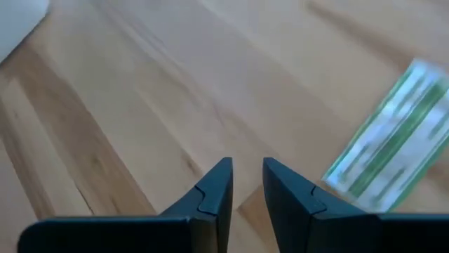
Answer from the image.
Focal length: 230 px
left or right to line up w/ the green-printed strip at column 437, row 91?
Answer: Right, judging by the image.
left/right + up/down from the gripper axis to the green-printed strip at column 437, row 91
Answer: You'd move 111 millimeters to the right and 29 millimeters up.
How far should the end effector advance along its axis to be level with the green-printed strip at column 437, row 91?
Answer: 36 millimeters or so.
